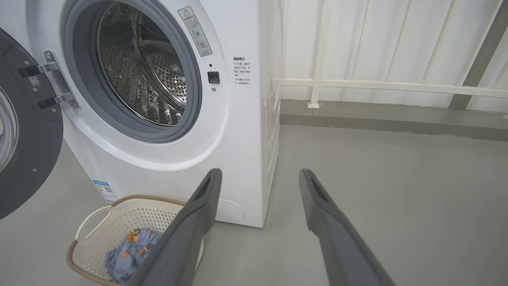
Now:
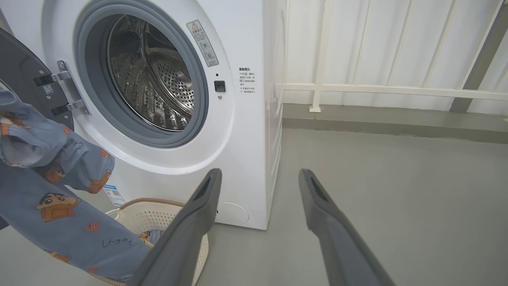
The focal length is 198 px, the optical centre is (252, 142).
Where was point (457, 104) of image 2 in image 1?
[456, 101]
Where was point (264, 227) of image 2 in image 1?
[260, 225]
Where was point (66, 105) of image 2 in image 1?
[54, 98]
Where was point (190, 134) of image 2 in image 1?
[183, 129]
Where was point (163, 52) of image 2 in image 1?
[157, 44]
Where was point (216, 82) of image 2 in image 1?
[209, 73]
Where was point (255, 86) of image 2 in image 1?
[251, 77]
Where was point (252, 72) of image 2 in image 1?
[247, 62]
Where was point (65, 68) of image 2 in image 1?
[52, 59]
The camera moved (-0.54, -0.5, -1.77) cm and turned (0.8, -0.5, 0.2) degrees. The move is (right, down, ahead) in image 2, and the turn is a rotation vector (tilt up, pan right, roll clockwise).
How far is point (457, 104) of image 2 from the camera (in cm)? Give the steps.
In image 1: (456, 101)
Lens distortion: too large to triangulate
Estimated depth: about 111.0 cm
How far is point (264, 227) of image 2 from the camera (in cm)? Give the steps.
In image 1: (260, 225)
Lens distortion: small
With the camera's turn undone = (260, 225) rotated by (-0.8, 0.5, -0.2) degrees = (262, 228)
Shift in x = 262 - 264 = -2 px, too small to triangulate
Estimated depth: about 57.8 cm
